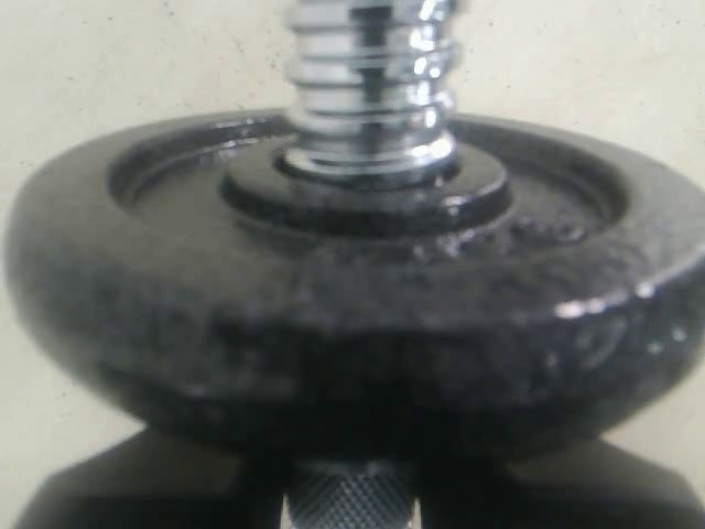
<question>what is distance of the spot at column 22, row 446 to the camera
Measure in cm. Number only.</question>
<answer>19</answer>
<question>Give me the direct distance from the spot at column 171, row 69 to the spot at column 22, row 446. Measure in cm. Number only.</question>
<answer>15</answer>
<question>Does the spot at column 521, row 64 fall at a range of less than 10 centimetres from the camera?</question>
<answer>No.</answer>
